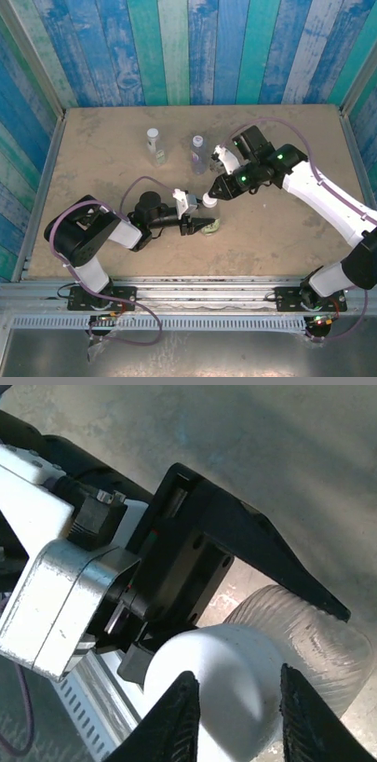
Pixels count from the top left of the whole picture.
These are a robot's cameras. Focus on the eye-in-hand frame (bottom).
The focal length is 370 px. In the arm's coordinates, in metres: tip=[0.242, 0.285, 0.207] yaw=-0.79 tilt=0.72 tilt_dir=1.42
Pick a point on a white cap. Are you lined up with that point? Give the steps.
White cap: at (220, 711)
Where the gripper would land if it went straight down: (239, 688)
Error right in the image ≈ -0.005 m
Error up in the image ≈ -0.006 m
Image right, in the arm's axes = (cos(yaw), sin(yaw)) = (cos(-0.79), sin(-0.79)) = (0.704, -0.710)
Image up, in the arm's axes = (-sin(yaw), cos(yaw)) = (0.710, 0.704)
Move = error right × image right + error up × image up = -0.005 × (0.704, -0.710) + (-0.006) × (0.710, 0.704) = (-0.008, -0.001) m
New position = tip + move = (0.242, 0.285) + (-0.008, -0.001) = (0.234, 0.284) m
Length of the move = √((-0.008)² + (-0.001)²) = 0.008 m
Lined up (within 0.02 m)? 0.008 < 0.02, so yes
